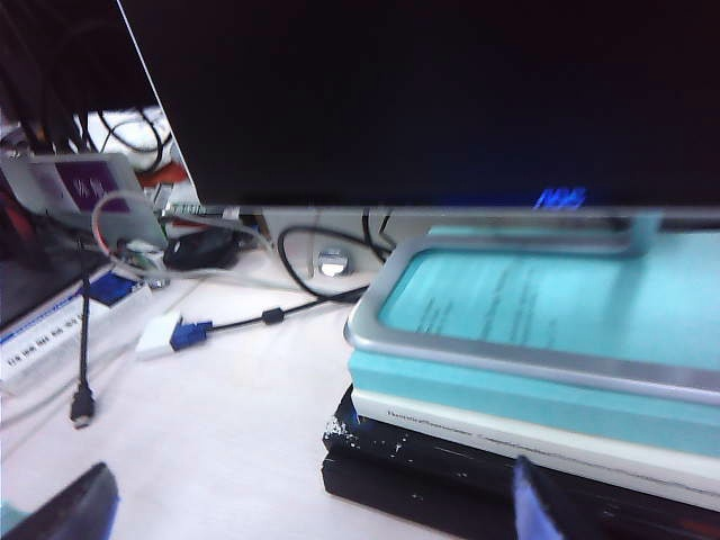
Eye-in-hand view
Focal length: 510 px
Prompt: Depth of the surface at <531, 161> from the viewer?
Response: Approximately 0.277 metres.

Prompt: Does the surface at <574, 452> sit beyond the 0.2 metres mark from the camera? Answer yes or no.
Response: Yes.

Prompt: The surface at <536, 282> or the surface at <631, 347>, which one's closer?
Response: The surface at <631, 347>.

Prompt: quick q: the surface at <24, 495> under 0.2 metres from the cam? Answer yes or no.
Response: No.

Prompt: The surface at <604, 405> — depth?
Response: Approximately 0.281 metres.

